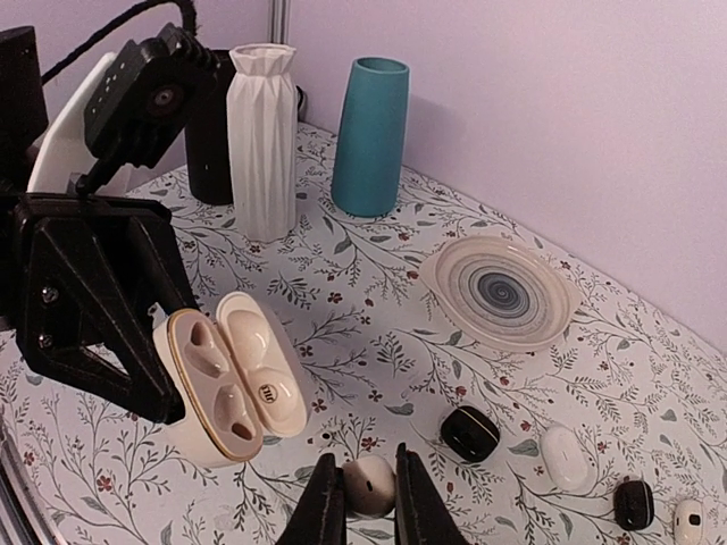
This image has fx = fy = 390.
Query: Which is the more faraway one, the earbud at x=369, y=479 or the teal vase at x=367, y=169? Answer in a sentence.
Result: Of the pair the earbud at x=369, y=479 and the teal vase at x=367, y=169, the one farther out is the teal vase.
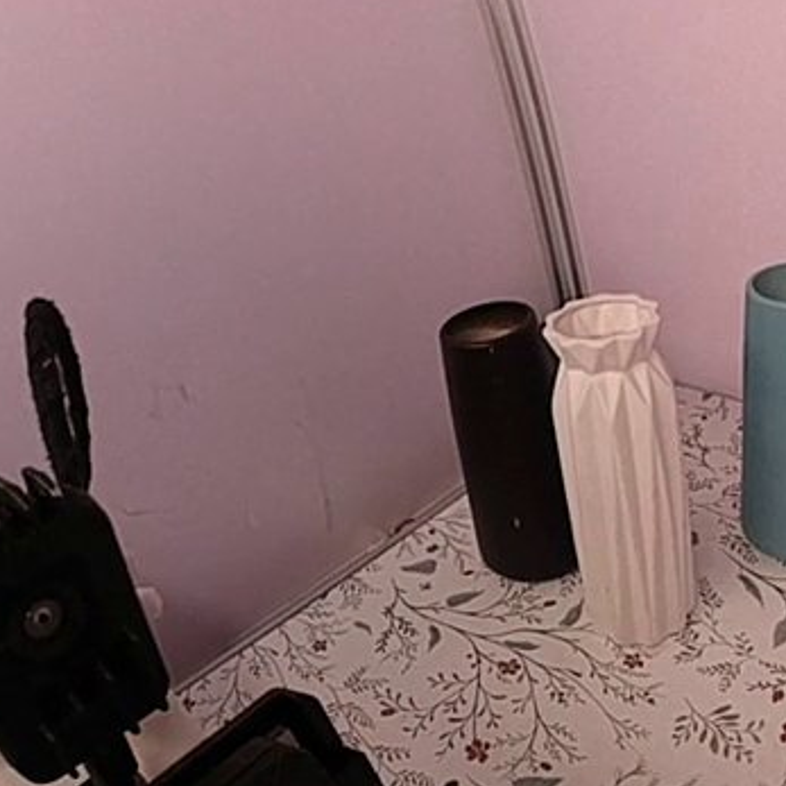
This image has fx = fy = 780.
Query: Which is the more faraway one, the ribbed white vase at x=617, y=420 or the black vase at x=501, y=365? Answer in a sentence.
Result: Of the pair the ribbed white vase at x=617, y=420 and the black vase at x=501, y=365, the one farther out is the black vase.
